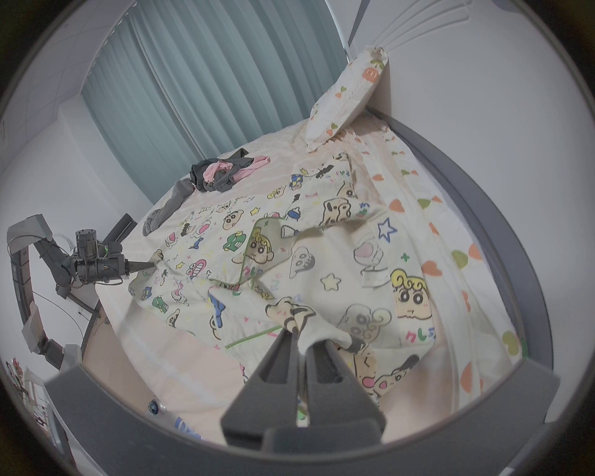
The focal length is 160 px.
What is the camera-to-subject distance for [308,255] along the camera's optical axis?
20.7 cm

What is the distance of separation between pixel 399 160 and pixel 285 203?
272 mm

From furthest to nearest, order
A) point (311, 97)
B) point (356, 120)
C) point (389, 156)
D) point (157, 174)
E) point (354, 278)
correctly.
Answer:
point (157, 174) > point (311, 97) > point (356, 120) > point (389, 156) > point (354, 278)

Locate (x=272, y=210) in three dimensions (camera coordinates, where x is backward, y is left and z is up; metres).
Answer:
(-0.308, 0.048, 0.055)

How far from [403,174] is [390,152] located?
4.66 inches

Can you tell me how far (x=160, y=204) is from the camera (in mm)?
1035

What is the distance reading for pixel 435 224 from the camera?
170mm

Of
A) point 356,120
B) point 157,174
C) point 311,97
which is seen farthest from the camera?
point 157,174

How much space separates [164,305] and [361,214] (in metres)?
0.315

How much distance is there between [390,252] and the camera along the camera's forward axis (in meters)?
0.149

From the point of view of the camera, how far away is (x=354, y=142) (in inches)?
15.58

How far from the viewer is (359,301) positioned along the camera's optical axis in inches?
5.41

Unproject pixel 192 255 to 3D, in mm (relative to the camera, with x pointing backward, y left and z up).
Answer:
(-304, 223, -36)

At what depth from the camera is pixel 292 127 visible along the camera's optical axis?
92.3cm

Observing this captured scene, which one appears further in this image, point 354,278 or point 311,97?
point 311,97

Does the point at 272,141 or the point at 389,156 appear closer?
the point at 389,156

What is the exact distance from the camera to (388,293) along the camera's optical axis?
125mm

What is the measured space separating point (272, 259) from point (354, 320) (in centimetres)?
12.9

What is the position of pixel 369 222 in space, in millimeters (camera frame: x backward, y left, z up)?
(-188, -89, 19)

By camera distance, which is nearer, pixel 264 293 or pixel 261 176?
pixel 264 293

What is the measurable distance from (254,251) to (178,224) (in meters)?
0.477

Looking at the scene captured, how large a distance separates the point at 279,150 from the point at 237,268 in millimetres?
514

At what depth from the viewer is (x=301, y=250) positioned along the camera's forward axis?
217mm
